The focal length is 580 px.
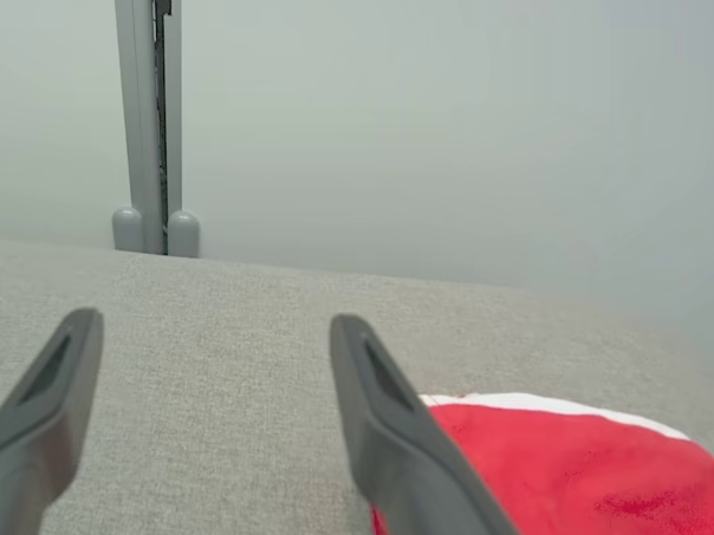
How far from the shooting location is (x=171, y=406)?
0.933ft

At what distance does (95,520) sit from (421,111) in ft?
1.676

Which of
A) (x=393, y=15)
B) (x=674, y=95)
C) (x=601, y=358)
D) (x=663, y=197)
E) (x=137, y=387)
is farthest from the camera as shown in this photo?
(x=663, y=197)

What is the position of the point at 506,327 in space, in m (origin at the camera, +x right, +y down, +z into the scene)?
(0.094, 0.040, 0.409)

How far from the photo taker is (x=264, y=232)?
703mm

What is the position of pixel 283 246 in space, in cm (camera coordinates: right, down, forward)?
(-9.1, -2.7, 71.5)

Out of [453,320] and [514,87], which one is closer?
[453,320]

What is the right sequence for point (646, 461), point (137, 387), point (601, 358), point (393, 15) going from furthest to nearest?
point (393, 15), point (601, 358), point (137, 387), point (646, 461)

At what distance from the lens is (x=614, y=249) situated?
28.42 inches

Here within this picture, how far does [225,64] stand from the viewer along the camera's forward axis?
1.932 feet

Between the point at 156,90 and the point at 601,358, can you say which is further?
the point at 156,90

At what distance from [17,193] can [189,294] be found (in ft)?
1.395

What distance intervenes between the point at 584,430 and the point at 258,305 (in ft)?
0.683

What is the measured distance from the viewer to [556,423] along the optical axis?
230 mm

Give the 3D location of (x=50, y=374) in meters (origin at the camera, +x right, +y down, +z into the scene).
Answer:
(-0.046, 0.016, 0.081)

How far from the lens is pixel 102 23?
1.825 ft

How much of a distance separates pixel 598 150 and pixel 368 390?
628 mm

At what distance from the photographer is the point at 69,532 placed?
21.7cm

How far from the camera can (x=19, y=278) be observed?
0.357 m

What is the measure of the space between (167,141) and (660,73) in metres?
0.488

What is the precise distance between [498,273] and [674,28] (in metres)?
0.287

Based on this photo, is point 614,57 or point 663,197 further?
point 663,197

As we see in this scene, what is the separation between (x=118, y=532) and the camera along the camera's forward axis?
0.731ft
